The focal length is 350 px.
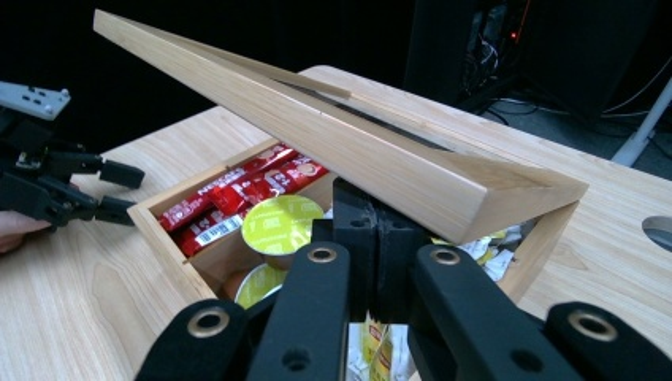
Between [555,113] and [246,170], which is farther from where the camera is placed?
[555,113]

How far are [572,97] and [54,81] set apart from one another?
72.45 inches

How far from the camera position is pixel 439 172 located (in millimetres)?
74

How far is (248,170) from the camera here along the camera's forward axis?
0.276 metres

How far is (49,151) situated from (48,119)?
0.042m

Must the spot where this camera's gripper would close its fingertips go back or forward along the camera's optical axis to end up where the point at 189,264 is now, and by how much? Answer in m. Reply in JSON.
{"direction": "forward", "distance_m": 0.098}

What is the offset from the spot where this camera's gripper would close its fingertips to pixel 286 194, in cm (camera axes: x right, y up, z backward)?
(-4.5, 0.4, -13.8)

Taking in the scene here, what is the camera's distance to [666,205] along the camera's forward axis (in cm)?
32.9

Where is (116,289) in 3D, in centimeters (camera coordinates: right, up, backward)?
(-18.5, -8.4, -29.0)

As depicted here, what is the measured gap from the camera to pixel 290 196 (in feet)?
0.793

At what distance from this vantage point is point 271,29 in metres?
1.156

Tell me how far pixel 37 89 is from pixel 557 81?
187.4 centimetres

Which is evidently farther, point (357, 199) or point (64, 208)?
point (64, 208)

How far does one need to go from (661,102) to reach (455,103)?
75.8cm

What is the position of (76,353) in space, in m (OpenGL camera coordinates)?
(-0.189, -0.119, -0.249)

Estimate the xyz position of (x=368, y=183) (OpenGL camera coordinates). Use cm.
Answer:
(0.8, 0.2, -8.7)

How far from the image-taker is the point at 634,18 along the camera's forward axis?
1207 mm

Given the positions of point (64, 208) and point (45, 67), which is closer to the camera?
point (64, 208)

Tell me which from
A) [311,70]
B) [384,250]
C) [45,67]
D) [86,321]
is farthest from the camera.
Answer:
[45,67]

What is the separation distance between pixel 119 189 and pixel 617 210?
52.4 centimetres

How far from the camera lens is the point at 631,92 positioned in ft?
5.193

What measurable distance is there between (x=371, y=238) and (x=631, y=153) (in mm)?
1758

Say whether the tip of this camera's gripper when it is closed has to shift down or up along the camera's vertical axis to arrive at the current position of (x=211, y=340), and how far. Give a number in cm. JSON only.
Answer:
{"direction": "down", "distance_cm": 1.6}

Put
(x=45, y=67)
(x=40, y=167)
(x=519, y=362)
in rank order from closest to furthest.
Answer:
(x=519, y=362) → (x=40, y=167) → (x=45, y=67)

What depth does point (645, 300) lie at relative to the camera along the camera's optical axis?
0.255 m

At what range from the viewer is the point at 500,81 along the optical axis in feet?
5.803

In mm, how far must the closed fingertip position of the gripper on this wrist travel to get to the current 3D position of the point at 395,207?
30
